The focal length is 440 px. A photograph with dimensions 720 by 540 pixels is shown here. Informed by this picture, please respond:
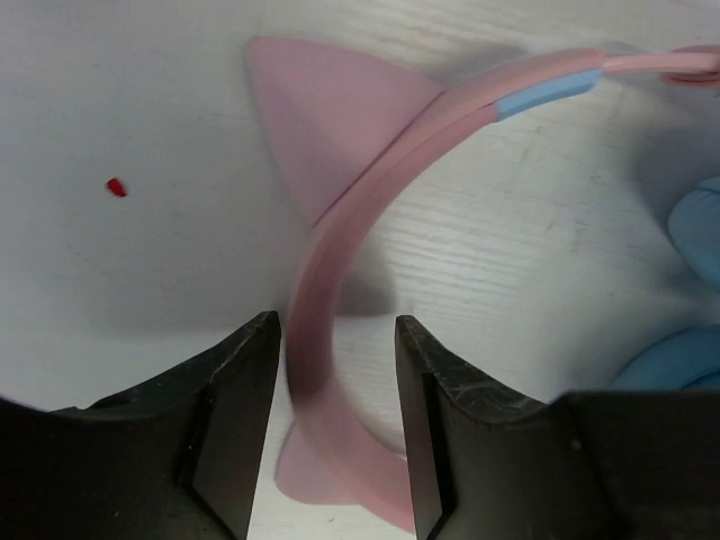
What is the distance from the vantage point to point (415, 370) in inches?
4.14

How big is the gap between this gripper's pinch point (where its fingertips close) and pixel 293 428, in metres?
0.055

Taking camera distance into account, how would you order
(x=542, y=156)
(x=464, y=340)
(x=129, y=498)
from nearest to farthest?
(x=129, y=498), (x=542, y=156), (x=464, y=340)

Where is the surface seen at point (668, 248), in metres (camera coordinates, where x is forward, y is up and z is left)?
(0.162, 0.010, -0.118)

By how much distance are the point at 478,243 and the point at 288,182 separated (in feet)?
0.219

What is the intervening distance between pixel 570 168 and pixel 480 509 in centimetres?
11.7

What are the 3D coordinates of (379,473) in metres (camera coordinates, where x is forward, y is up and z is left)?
(0.180, -0.082, -0.012)

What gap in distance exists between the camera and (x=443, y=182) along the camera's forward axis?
139mm

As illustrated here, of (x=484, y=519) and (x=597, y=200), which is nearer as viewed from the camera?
(x=484, y=519)

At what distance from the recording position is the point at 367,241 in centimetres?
14.5

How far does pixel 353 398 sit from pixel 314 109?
10.8 centimetres

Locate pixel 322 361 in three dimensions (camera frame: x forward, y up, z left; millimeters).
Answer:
(156, -31, 10)

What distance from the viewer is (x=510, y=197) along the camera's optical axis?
14.4 cm

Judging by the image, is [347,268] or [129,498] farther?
[347,268]

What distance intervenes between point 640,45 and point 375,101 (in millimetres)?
80

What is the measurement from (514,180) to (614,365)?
0.100 m

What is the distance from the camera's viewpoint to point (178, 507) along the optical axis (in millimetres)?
70

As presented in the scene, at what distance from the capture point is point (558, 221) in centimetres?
15.1

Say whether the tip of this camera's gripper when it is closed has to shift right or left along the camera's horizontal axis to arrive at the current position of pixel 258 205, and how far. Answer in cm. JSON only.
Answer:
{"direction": "left", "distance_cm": 2.3}

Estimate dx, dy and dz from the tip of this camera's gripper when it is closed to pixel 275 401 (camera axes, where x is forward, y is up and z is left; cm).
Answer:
(2.0, -3.2, 2.4)

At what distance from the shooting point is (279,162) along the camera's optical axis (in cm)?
13.0

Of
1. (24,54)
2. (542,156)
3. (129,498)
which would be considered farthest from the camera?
(542,156)

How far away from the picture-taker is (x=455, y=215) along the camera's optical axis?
144 millimetres

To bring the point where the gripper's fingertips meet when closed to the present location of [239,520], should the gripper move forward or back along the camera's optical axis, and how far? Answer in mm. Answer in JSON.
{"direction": "back", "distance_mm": 47}

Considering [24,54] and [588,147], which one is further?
[588,147]

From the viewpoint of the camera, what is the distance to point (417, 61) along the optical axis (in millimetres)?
122

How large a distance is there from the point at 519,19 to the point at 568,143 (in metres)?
0.041
